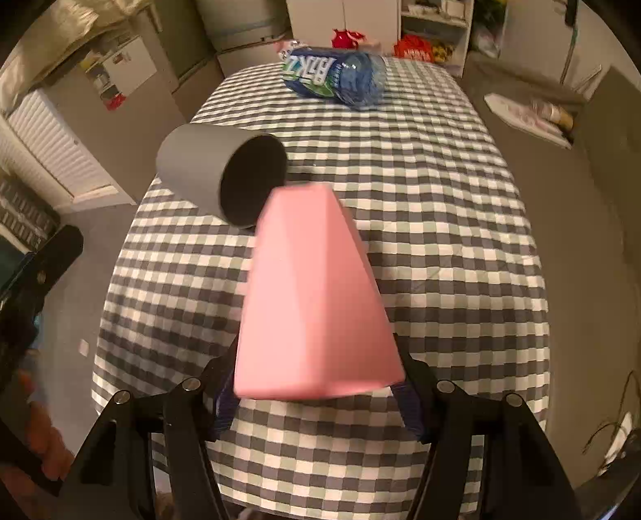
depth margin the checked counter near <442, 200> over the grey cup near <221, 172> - 47 mm
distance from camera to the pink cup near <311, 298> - 86 mm
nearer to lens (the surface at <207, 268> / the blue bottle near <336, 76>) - the surface at <207, 268>
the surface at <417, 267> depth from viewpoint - 164 mm
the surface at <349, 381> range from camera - 70 mm
